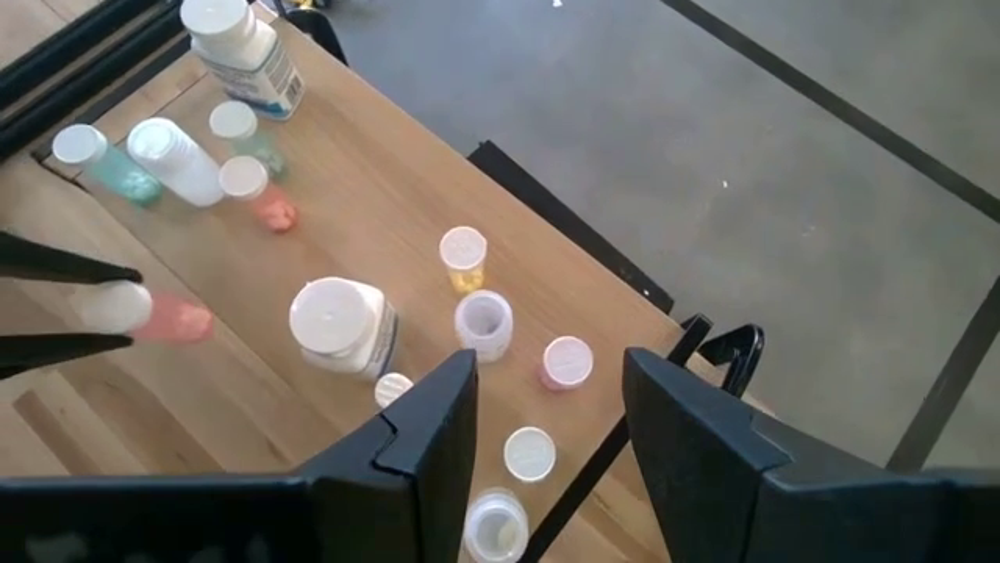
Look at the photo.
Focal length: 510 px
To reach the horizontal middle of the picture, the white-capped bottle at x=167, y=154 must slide right.
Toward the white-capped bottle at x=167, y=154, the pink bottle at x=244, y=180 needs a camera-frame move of 51 mm to the left, 18 mm up and 6 mm forward.
